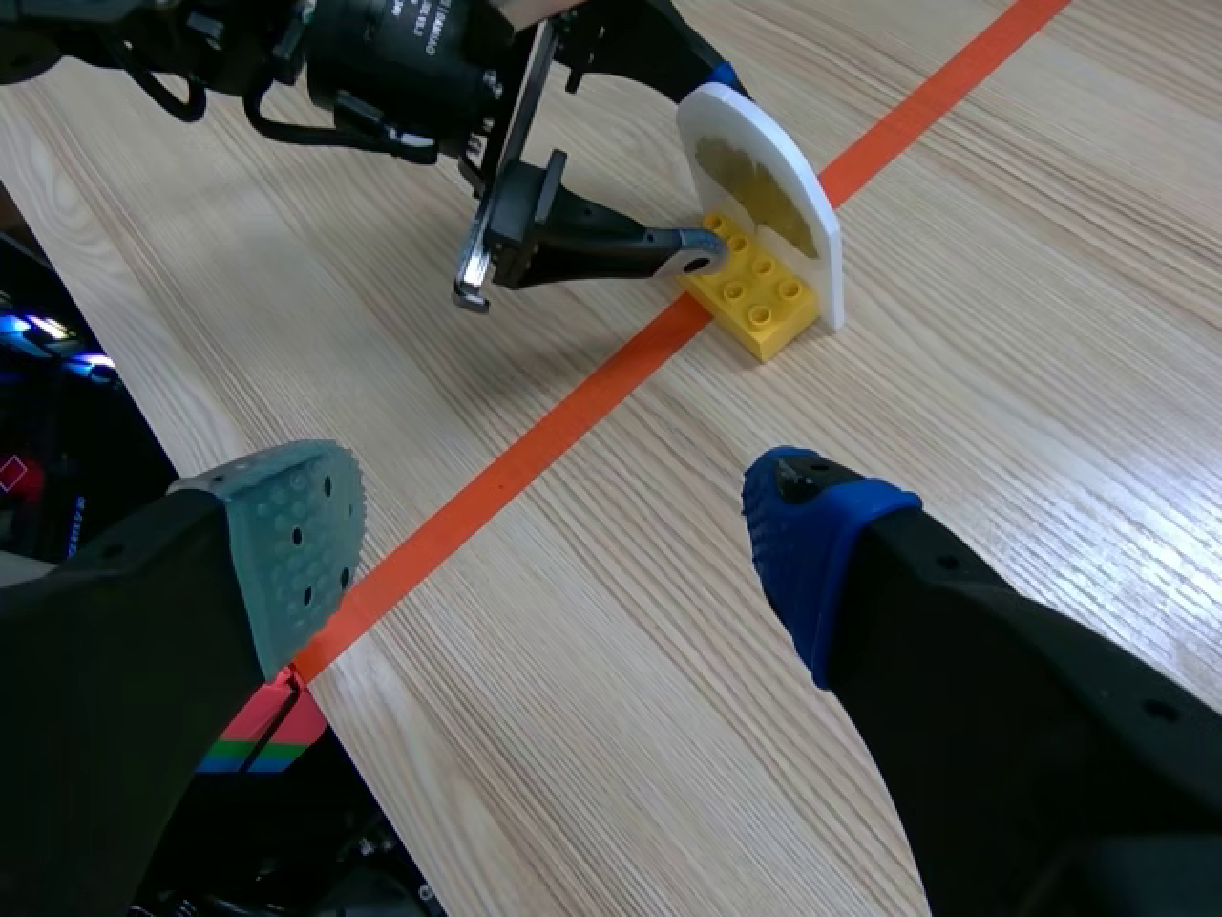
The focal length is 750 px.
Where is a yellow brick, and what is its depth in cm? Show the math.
Position in the image: (757, 297)
Edge pixels: (716, 320), (772, 257)
Size in the image = √((772 − 716)² + (320 − 257)²) = 84 px
True size ≈ 3.5 cm
Depth = focal length × true size ÷ size in the image = 750 × 3.5 ÷ 84 = 31.2 cm
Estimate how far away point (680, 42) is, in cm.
28.8
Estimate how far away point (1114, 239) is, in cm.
31.0
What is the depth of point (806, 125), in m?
0.364
